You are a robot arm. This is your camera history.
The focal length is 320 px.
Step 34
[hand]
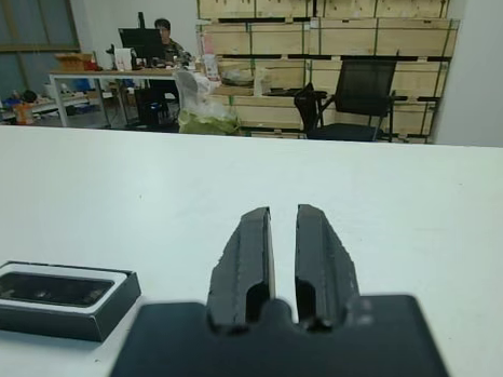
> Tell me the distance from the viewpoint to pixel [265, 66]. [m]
2.87
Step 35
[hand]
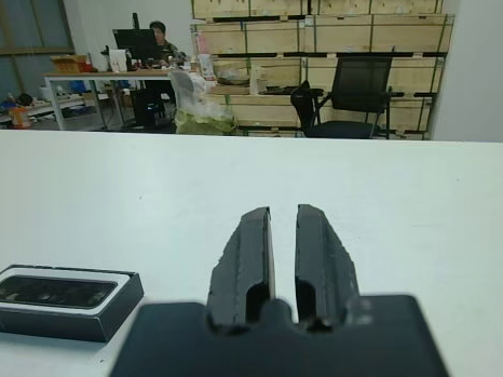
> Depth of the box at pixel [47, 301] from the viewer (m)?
0.22
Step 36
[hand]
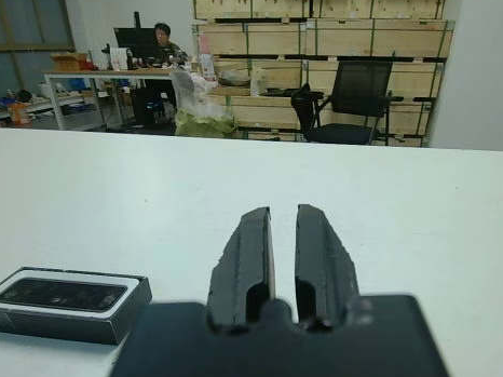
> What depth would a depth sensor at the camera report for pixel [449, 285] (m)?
0.25
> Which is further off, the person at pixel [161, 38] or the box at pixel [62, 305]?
person
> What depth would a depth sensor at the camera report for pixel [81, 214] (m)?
0.41
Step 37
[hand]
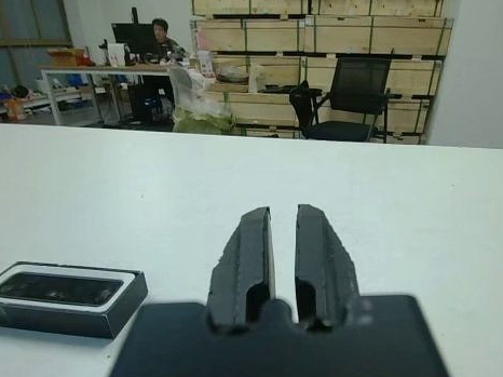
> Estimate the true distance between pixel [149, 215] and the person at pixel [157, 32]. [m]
3.82
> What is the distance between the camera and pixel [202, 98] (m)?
2.74
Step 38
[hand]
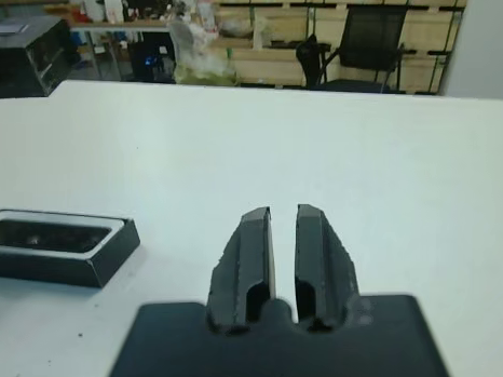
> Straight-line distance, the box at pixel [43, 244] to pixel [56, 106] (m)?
0.48
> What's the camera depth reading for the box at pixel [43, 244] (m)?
0.21
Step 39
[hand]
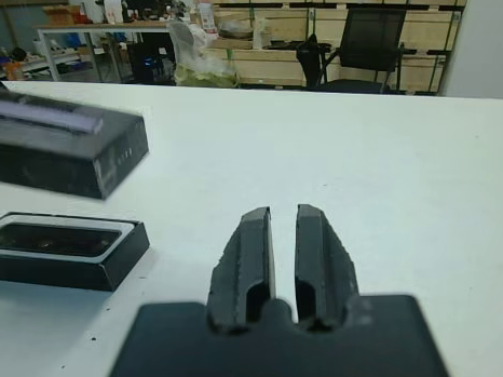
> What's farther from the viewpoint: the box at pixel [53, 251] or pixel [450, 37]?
pixel [450, 37]
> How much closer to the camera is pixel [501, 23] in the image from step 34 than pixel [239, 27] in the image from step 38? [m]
0.82
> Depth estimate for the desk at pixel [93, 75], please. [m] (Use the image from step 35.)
3.31
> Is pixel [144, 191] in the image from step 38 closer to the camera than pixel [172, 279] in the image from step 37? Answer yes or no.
No
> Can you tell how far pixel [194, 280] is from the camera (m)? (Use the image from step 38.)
0.21
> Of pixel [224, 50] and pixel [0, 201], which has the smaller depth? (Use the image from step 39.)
pixel [0, 201]
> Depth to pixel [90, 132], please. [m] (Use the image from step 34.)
0.80
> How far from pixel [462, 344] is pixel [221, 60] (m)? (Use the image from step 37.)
3.05
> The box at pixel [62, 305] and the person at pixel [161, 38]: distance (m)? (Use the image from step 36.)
3.97
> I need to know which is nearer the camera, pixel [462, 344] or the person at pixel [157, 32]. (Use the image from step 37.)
pixel [462, 344]
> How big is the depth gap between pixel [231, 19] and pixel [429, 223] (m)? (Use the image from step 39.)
2.57
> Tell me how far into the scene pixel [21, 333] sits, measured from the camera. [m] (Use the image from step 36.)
0.23
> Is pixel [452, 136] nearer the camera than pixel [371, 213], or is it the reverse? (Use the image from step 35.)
pixel [371, 213]
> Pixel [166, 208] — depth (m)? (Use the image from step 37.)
0.40
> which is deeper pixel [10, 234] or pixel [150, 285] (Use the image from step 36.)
pixel [10, 234]
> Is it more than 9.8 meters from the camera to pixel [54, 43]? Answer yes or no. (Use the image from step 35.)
No
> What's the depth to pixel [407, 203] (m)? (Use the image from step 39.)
0.28
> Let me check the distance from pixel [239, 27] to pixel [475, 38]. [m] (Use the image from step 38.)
1.75
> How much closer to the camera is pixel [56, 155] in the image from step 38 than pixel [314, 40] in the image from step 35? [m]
2.28
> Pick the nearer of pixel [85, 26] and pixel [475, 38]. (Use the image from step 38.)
pixel [475, 38]
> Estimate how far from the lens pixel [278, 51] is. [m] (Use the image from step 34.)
2.80
